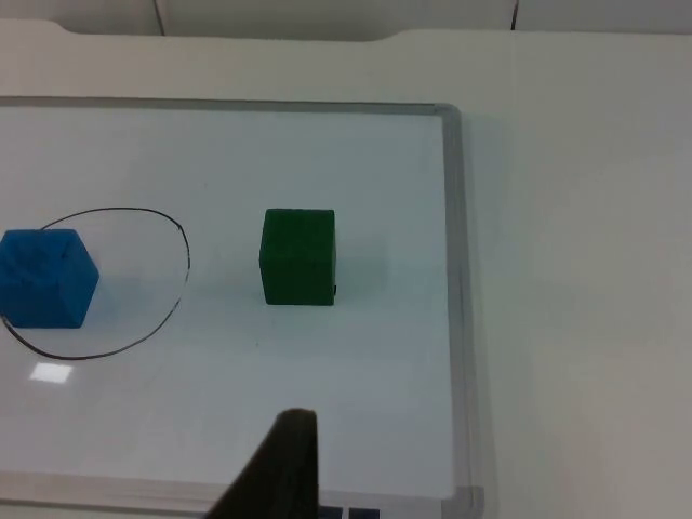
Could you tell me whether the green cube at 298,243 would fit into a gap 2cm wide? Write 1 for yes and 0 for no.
0
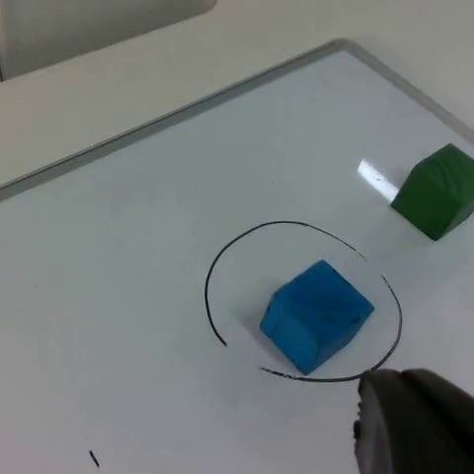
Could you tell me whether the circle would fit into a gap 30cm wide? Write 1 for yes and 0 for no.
1
